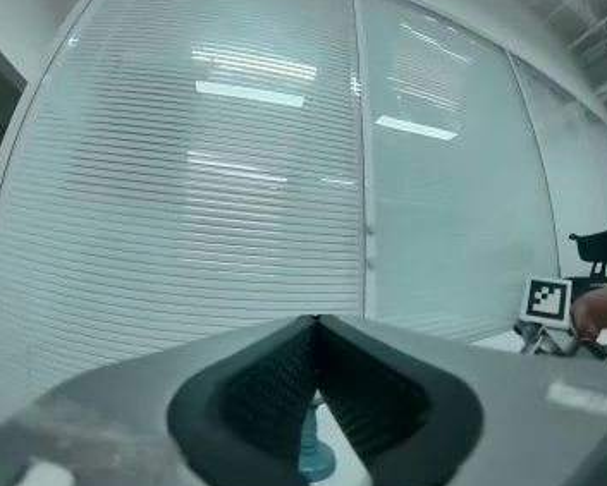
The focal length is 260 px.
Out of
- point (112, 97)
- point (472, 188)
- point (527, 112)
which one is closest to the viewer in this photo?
point (112, 97)

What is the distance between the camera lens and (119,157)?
0.575 m

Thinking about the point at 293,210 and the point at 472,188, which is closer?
the point at 293,210

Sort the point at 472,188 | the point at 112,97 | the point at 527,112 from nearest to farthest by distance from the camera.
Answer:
1. the point at 112,97
2. the point at 472,188
3. the point at 527,112

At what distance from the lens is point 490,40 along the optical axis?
3.231 ft

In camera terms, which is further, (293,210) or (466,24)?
(466,24)

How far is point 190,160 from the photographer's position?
2.051 feet

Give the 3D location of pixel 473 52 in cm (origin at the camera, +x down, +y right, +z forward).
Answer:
(-93.4, 89.5, 94.7)

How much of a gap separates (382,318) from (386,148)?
20.44 inches

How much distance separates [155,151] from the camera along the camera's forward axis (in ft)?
1.975

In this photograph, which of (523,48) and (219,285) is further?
(523,48)

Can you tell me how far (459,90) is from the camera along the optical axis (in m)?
0.885

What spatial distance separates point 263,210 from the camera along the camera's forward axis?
66.7cm

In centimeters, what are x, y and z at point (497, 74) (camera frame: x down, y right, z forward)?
(-83.2, 104.4, 97.7)

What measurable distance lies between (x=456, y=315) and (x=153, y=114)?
1.117m

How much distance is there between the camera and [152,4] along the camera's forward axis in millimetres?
598

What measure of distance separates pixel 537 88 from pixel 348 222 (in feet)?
5.362

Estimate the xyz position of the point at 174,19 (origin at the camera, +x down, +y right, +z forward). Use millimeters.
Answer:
(-738, -456, 620)

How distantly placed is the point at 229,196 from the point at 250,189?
57 millimetres

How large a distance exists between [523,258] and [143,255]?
4.375 feet

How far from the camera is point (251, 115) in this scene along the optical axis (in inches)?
26.49

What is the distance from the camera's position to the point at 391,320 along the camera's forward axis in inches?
29.03

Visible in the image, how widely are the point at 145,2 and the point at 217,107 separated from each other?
571 millimetres
